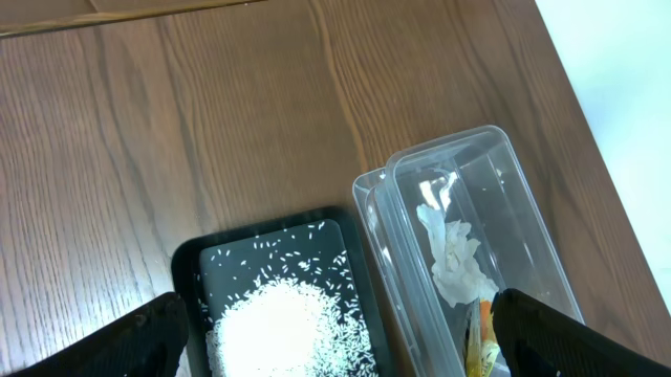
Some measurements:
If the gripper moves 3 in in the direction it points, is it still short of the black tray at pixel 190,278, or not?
Yes.
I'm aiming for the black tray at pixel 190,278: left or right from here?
I'm going with left.
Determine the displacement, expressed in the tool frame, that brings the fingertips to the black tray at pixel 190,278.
Move 6.1 in left, 6.7 in down and 8.3 in forward.
